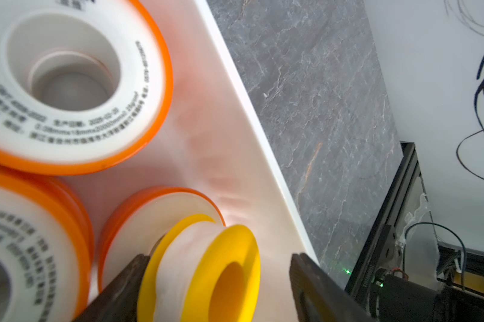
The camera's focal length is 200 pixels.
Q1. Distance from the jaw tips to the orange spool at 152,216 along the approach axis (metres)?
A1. 0.011 metres

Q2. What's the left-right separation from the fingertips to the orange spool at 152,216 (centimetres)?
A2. 3.3 centimetres to the left

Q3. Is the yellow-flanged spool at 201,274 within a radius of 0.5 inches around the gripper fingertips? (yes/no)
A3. No

